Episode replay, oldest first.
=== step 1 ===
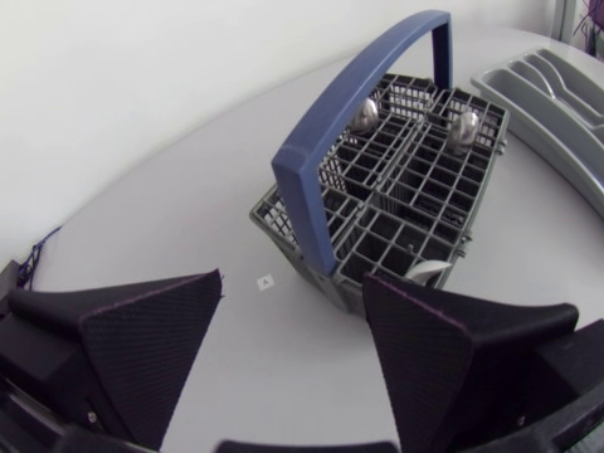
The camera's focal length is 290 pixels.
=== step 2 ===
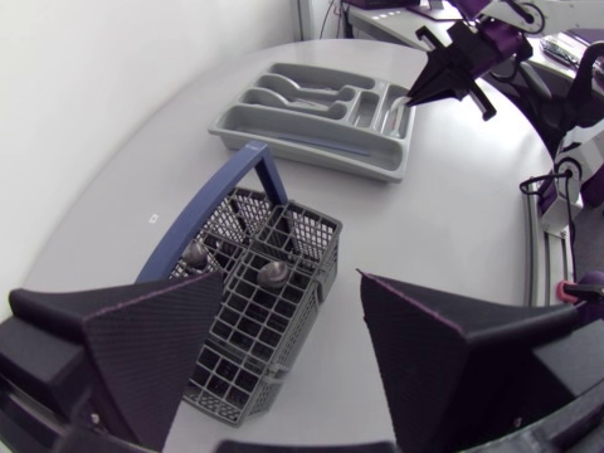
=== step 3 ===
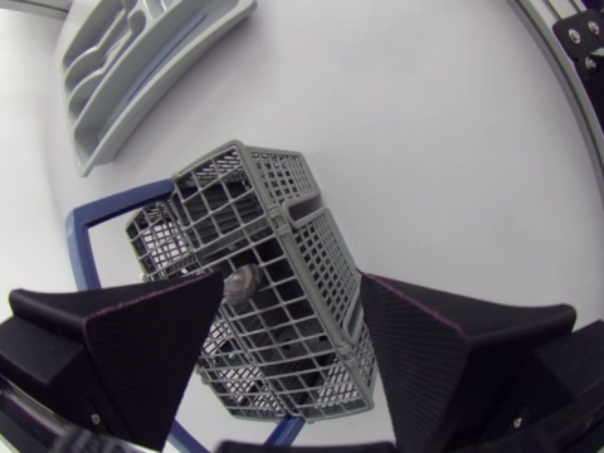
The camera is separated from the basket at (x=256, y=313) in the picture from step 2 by 24.2 cm.
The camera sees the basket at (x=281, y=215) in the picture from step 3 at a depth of 17.1 cm.
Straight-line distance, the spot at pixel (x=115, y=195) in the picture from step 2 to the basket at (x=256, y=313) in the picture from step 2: 46.4 cm.
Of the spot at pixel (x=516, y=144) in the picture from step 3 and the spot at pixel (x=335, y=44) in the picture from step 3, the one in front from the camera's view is the spot at pixel (x=516, y=144) in the picture from step 3.
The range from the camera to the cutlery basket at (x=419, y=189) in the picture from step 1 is 18.9 cm.
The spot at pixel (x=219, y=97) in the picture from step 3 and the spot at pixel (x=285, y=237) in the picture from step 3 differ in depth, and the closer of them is the spot at pixel (x=285, y=237) in the picture from step 3.
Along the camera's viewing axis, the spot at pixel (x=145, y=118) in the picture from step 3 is 34.2 cm out.
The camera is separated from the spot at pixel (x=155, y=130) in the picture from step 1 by 50.8 cm.
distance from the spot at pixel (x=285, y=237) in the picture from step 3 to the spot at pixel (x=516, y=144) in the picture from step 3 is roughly 23.1 cm
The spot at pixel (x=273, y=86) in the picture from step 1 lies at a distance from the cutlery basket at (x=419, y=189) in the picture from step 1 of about 47.1 cm.
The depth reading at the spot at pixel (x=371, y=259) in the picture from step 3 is 27.9 cm.
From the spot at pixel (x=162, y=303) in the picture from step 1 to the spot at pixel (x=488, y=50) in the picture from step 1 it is 71.5 cm.
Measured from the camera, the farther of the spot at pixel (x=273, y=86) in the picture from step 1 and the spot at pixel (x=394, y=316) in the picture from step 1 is the spot at pixel (x=273, y=86) in the picture from step 1.
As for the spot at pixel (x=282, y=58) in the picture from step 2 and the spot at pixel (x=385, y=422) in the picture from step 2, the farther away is the spot at pixel (x=282, y=58) in the picture from step 2.
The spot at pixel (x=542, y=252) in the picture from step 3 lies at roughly 21.5 cm from the camera.
